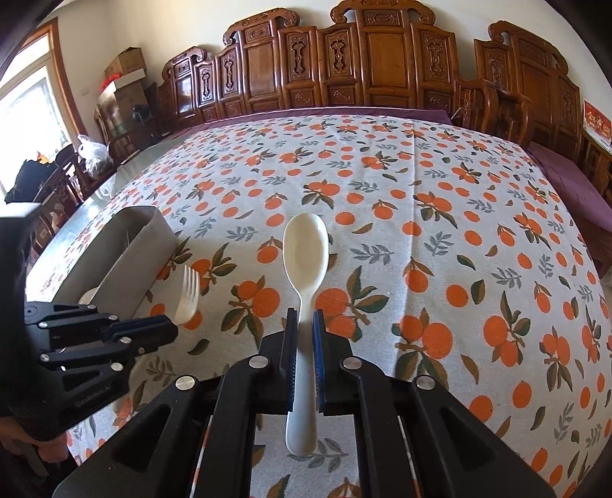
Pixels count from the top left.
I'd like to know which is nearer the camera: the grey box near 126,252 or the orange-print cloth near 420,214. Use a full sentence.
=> Of the grey box near 126,252 and the orange-print cloth near 420,214, the lower depth value goes to the grey box.
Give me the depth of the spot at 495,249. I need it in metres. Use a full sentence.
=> In this image, the depth of the spot at 495,249 is roughly 0.18 m.
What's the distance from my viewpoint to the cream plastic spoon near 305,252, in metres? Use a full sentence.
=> The distance from the camera to the cream plastic spoon near 305,252 is 0.16 m.
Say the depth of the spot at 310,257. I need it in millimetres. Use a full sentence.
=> Along the camera's viewing axis, the spot at 310,257 is 155 mm out.
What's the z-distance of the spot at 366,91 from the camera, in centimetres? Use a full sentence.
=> Looking through the camera, the spot at 366,91 is about 92 cm away.
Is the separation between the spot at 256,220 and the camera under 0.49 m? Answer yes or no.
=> yes
